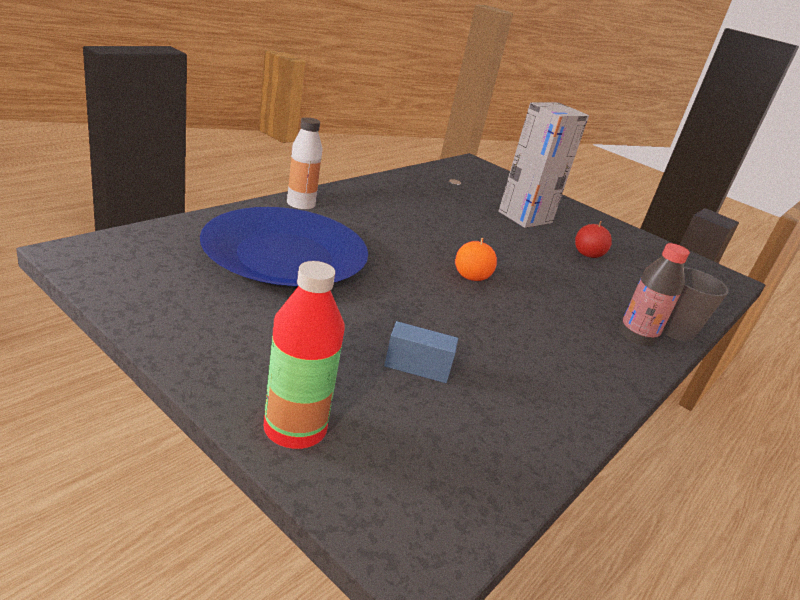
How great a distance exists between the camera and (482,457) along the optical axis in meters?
0.628

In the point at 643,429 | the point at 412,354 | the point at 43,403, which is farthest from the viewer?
the point at 643,429

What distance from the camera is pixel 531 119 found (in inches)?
43.09

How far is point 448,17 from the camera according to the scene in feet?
13.520

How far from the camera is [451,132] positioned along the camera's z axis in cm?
323.6

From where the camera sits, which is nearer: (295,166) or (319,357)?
(319,357)

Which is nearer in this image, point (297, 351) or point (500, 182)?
point (297, 351)

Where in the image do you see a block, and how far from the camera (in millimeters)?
[421, 352], 703 millimeters

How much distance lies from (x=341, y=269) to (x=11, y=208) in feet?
7.610

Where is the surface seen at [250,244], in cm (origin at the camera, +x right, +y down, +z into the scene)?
(-21.2, -7.9, 89.8)

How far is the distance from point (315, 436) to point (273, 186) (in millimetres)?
2850

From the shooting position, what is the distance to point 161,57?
2306 millimetres

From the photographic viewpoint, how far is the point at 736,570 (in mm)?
1698

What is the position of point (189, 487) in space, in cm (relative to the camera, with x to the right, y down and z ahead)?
(-53.0, 47.2, 159.3)

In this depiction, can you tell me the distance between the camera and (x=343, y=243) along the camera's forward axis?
3.066ft

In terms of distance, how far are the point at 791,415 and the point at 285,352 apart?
8.054 ft

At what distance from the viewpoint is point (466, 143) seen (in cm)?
319.5

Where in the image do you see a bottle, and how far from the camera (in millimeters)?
(305, 165), 1002 millimeters

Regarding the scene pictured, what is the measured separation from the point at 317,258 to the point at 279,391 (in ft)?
1.203
